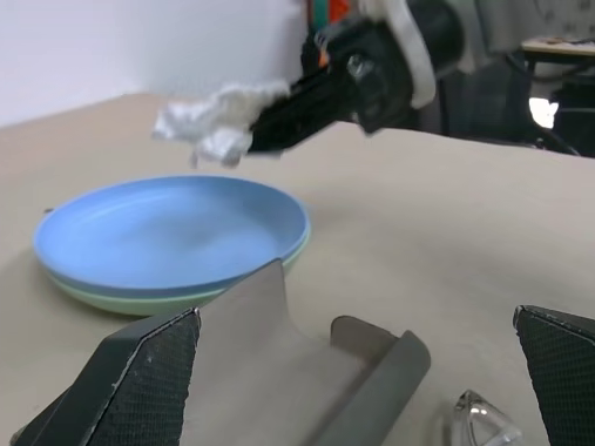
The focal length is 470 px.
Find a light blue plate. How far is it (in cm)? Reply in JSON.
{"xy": [173, 235], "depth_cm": 35.5}
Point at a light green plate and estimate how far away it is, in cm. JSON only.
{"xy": [139, 308], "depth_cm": 25.5}
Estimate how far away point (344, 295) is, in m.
0.310
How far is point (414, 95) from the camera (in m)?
0.258
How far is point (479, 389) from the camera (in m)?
0.245
